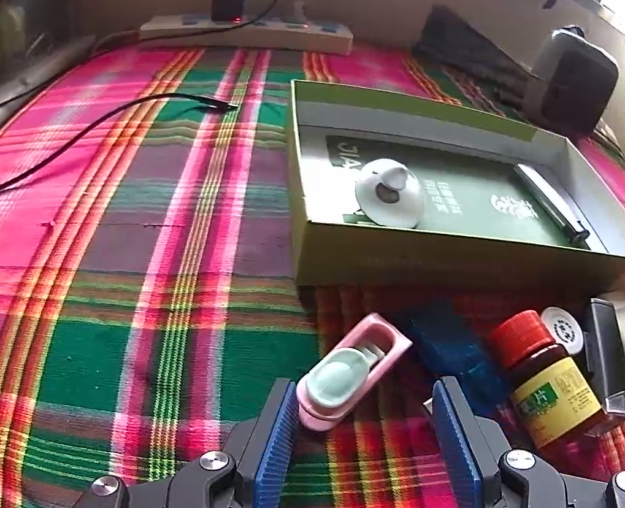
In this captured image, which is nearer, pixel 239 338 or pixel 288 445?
pixel 288 445

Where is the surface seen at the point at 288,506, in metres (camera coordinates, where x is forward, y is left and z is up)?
(0.101, 0.010, -0.079)

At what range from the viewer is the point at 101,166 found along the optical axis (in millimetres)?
205

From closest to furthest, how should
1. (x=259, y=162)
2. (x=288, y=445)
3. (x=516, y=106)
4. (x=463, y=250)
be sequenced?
(x=288, y=445) < (x=463, y=250) < (x=259, y=162) < (x=516, y=106)

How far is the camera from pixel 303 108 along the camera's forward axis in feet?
0.816

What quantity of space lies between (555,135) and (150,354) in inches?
13.23

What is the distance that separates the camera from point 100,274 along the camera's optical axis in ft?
0.499

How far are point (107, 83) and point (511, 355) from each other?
376mm

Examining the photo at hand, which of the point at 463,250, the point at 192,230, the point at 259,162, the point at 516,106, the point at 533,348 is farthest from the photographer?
the point at 516,106

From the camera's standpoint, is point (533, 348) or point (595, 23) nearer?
point (533, 348)

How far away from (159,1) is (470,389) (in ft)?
1.926

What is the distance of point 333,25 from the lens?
430mm

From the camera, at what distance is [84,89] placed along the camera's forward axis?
0.281 metres

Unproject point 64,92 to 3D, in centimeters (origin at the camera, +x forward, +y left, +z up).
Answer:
(27.7, 23.7, 15.5)

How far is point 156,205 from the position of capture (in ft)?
0.612

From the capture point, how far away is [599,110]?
1.159 ft

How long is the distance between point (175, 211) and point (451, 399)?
0.155m

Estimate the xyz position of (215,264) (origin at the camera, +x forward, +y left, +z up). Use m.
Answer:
(0.165, 0.043, -0.004)

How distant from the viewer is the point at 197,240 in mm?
173

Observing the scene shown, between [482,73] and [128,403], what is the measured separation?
22.52 inches

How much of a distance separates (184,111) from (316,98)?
99mm

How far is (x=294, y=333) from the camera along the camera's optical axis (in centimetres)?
14.6
